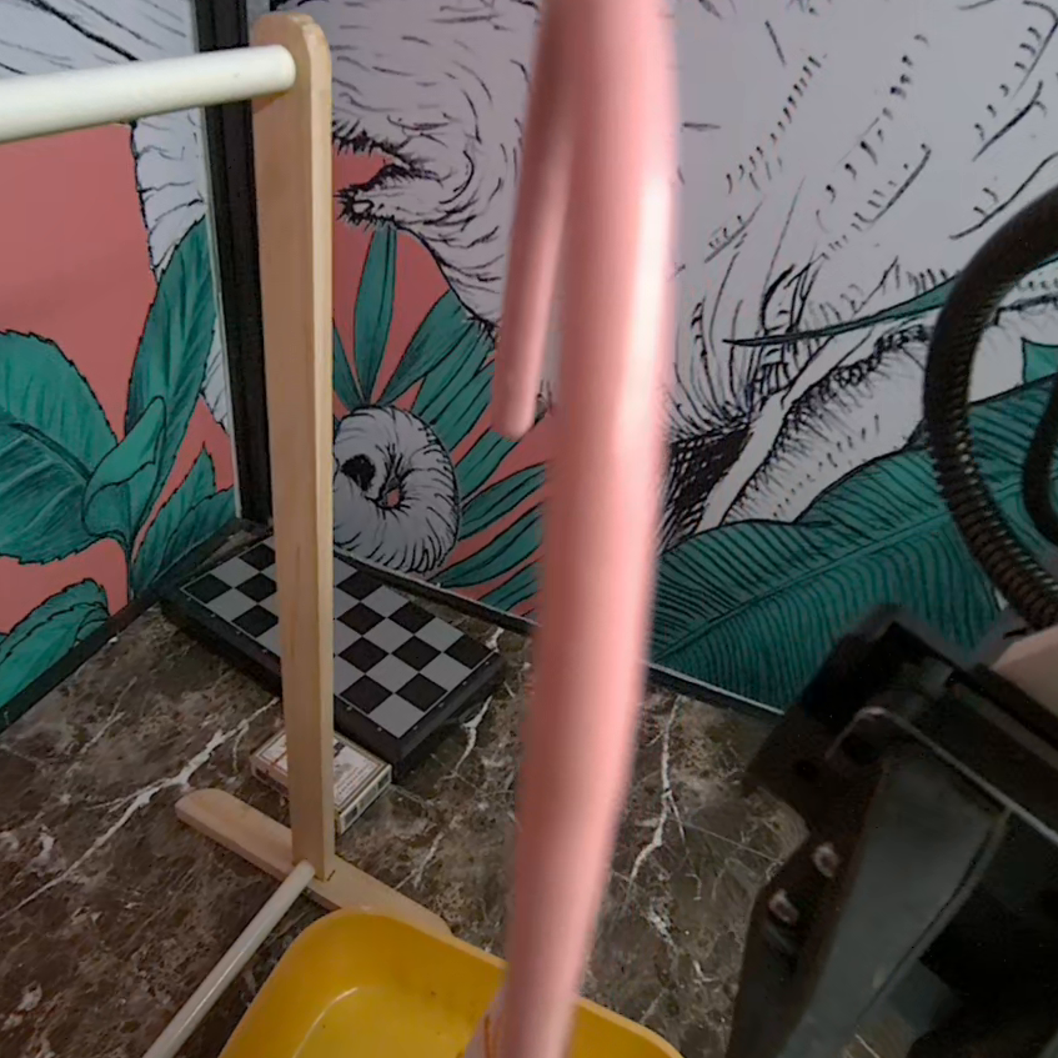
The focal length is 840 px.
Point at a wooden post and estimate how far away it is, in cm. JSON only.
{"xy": [292, 118], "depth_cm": 30.1}
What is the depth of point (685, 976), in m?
0.556
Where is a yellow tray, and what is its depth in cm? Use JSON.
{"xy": [342, 1054], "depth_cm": 49.3}
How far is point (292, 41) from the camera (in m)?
0.288
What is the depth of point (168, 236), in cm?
71.8
